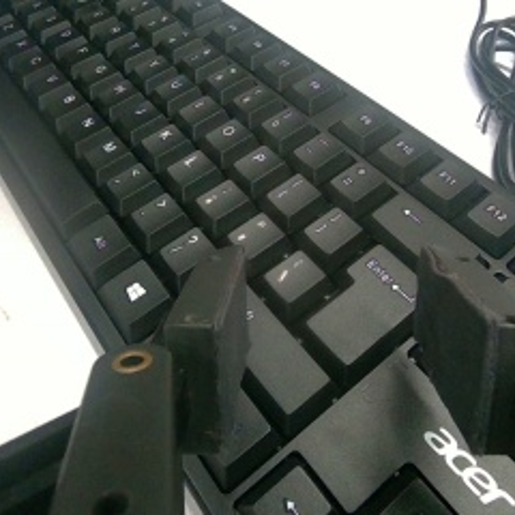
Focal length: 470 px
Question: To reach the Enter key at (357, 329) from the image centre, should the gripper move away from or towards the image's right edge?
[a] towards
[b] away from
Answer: [a] towards

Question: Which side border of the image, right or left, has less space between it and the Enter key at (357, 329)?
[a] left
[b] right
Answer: [b] right

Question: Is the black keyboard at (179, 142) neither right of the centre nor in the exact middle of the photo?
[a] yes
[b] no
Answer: [a] yes

